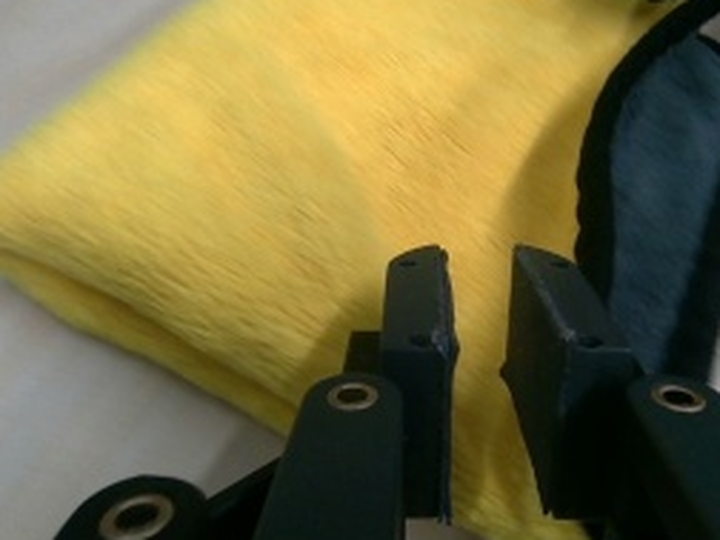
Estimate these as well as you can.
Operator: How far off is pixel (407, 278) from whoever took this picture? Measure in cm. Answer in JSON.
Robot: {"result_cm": 9.4}
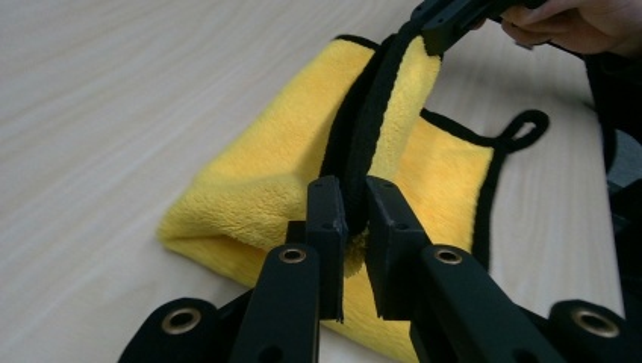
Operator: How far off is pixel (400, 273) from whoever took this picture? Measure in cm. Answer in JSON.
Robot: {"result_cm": 7.3}
